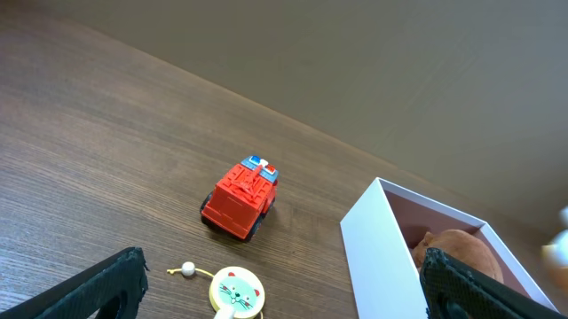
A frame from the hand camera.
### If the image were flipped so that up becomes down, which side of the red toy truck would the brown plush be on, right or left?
right

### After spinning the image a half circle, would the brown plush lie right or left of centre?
left

